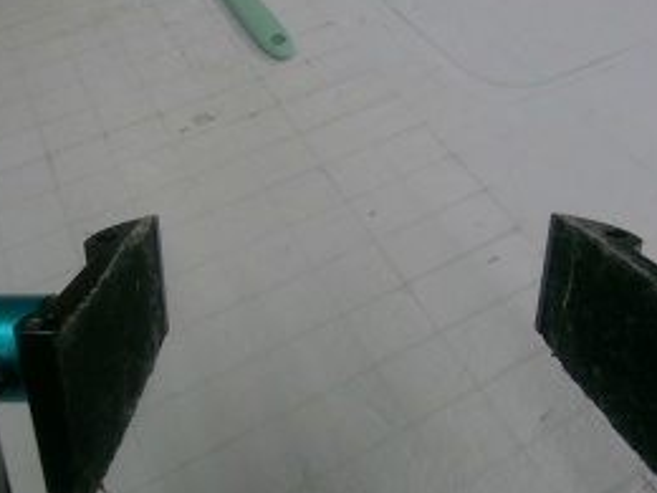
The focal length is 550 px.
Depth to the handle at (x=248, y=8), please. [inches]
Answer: about 10.3in
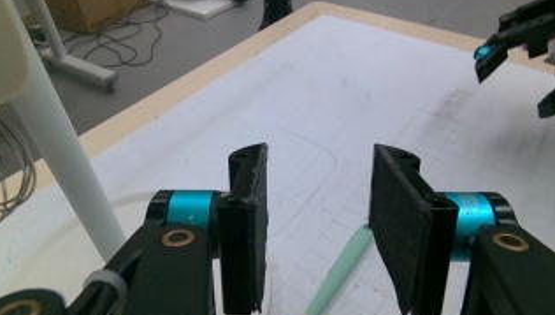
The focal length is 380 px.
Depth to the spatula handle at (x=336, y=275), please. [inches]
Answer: about 12.0in
